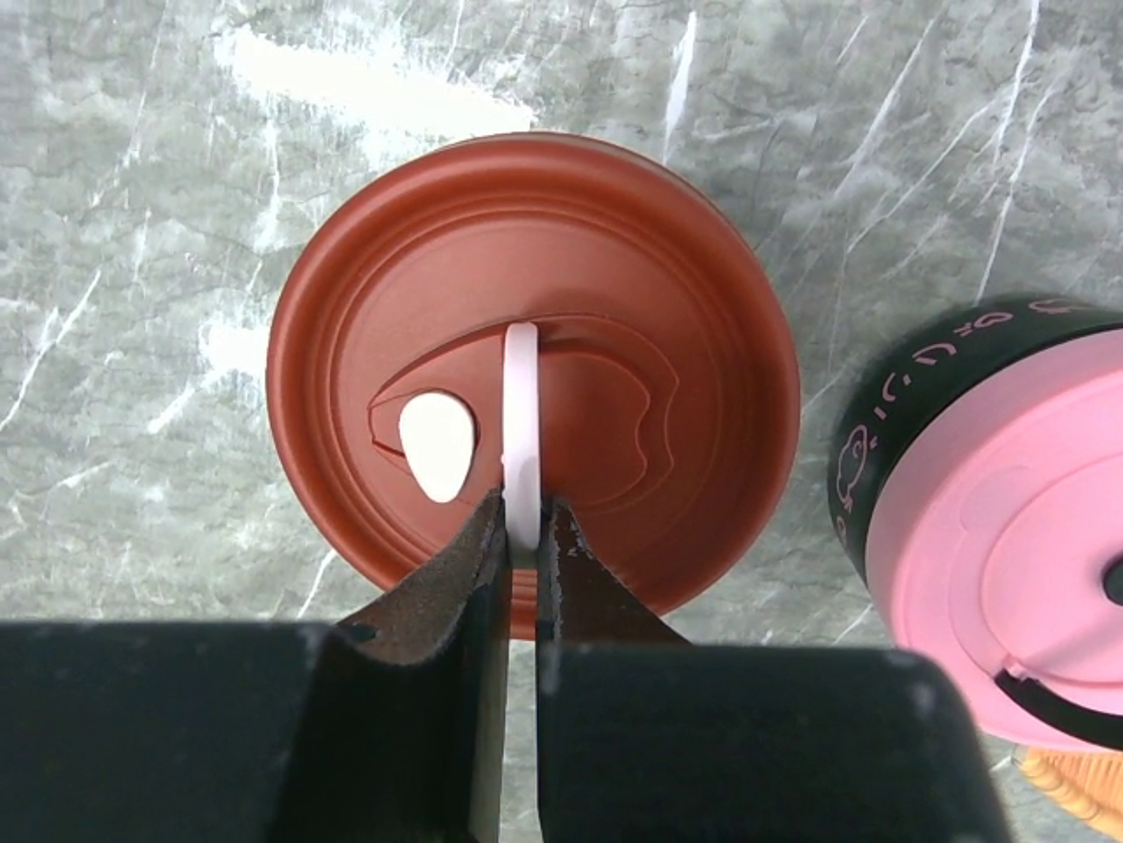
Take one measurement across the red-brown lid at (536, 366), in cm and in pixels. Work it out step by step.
True size ≈ 10.8 cm
Opposite edges: (271, 343), (797, 390)
Size in pixels = √((797 − 271)² + (390 − 343)²) = 528 px
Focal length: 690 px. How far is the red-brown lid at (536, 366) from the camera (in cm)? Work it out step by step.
Depth = focal length × true size / size in pixels = 690 × 10.8 / 528 = 14.1 cm
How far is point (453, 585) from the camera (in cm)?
9.3
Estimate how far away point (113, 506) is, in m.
0.26
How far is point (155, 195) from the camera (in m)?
0.22
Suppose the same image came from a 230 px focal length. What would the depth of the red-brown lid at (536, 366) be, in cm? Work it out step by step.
Depth = focal length × true size / size in pixels = 230 × 10.8 / 528 = 4.7 cm
